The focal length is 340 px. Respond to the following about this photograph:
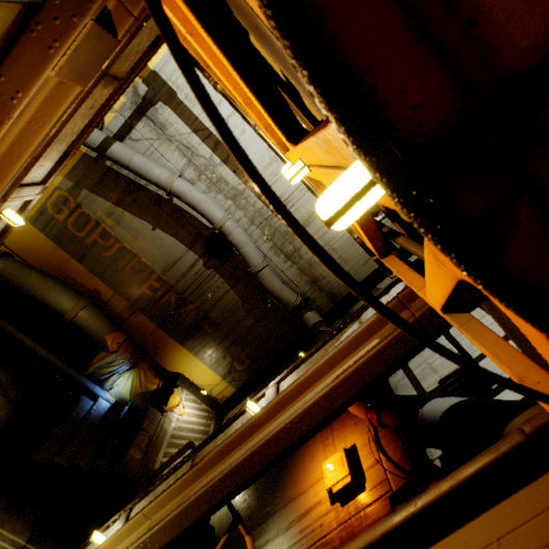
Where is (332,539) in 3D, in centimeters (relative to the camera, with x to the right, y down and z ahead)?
(90, 411, 525)

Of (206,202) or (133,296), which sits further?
(133,296)

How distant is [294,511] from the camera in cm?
619

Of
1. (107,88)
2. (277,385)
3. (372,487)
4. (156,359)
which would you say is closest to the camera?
(107,88)

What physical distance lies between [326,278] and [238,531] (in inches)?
257

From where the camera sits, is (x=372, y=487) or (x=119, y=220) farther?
(x=119, y=220)

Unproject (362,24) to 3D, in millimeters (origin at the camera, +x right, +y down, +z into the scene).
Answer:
(95, -269, 356)

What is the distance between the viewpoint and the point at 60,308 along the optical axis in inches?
359

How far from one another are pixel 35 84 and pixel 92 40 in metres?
0.50

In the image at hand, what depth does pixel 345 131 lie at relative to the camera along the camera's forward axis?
1.22ft

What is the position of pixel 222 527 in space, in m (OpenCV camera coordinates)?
(-1.13, 5.49, 7.40)

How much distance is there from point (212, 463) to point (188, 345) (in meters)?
7.28

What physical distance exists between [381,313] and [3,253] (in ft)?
36.7

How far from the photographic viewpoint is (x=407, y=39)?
0.36 m

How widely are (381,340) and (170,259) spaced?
814cm

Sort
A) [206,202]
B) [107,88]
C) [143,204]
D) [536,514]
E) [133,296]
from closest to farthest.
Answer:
1. [536,514]
2. [107,88]
3. [206,202]
4. [143,204]
5. [133,296]

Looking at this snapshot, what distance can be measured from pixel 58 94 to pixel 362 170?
316cm

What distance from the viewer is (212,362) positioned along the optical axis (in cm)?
1114

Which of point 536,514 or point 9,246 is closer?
point 536,514

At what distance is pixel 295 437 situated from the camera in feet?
10.8

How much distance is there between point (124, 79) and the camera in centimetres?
326

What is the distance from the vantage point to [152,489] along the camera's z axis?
493 cm

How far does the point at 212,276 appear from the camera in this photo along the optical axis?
10.2m
